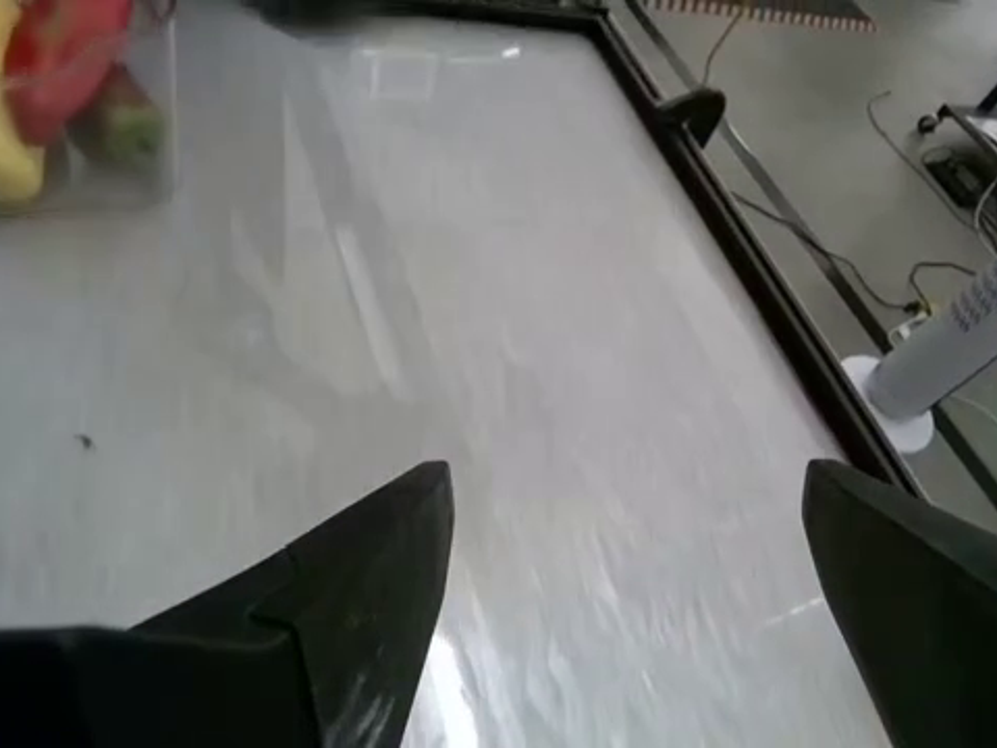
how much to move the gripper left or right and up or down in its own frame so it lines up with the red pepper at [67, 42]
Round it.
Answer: Left by 0.25 metres; up by 0.09 metres
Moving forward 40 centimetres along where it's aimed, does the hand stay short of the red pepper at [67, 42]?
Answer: No
